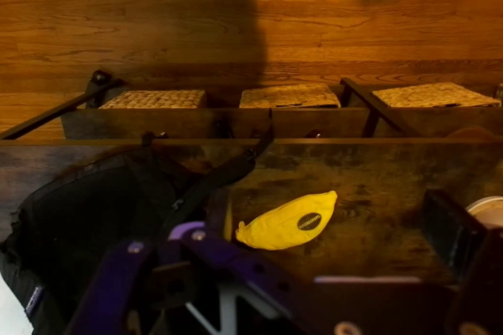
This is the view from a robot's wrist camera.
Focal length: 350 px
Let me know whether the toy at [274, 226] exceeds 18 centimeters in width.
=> Nope.
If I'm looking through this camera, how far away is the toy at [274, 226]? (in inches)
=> About 27.3 inches from the camera.
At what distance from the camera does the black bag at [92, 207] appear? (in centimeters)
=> Maybe 63.6 centimeters.
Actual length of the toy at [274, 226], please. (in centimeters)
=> 19.5 centimeters or so.
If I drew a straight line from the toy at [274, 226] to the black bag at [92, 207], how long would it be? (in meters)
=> Around 0.338 meters.
